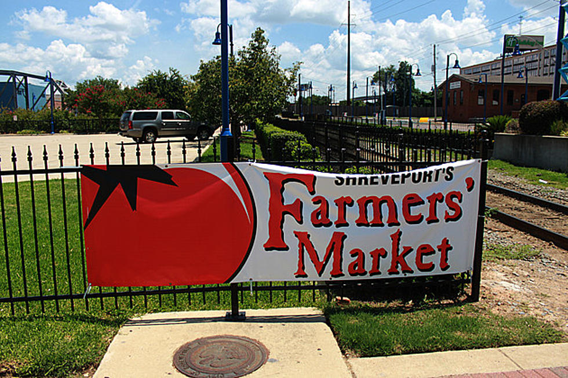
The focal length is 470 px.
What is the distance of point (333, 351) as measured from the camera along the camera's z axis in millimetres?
3762

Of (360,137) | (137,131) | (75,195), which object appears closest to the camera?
(75,195)

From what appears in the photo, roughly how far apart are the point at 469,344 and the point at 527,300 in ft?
4.84

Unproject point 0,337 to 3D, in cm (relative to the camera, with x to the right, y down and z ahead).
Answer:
(-231, 121, 385)

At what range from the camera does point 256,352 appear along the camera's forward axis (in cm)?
375

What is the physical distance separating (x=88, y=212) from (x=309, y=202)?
196 centimetres

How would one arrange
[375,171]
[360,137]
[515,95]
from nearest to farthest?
[375,171] < [360,137] < [515,95]

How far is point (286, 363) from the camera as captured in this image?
358 centimetres

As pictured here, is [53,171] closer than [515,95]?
Yes

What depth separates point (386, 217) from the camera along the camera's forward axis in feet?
14.6

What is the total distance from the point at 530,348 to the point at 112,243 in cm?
359

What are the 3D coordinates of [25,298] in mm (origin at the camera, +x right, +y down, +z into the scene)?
(-2318, 981, 4246)

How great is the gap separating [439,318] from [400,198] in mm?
1142

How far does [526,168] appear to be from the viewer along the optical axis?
50.8 feet

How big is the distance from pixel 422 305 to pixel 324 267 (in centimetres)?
110

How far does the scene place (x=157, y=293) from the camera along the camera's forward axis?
4.23 meters

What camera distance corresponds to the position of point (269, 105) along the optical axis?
72.5 ft

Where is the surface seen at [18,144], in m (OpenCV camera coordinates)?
(-17.86, -3.01, 31.94)

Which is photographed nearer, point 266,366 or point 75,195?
point 266,366

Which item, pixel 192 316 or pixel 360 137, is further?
pixel 360 137

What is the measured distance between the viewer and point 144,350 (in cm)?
377

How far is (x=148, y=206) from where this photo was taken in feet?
13.6

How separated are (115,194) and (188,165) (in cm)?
69
